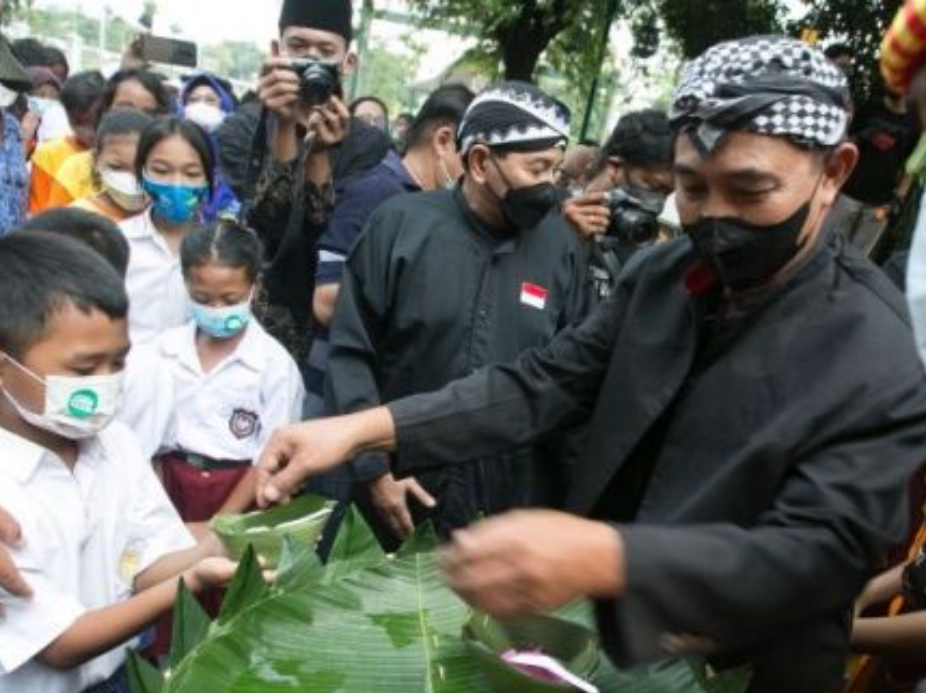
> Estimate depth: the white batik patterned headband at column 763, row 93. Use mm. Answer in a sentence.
From where the picture was taken, the white batik patterned headband at column 763, row 93 is about 1328 mm away.
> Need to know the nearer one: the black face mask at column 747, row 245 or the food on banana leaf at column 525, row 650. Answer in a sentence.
Of the black face mask at column 747, row 245 and the food on banana leaf at column 525, row 650, the camera is closer to the food on banana leaf.
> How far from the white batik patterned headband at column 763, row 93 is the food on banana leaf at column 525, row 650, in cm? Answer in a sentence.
As the crow flies, the food on banana leaf at column 525, row 650 to the white batik patterned headband at column 763, row 93 is 61.8 cm.
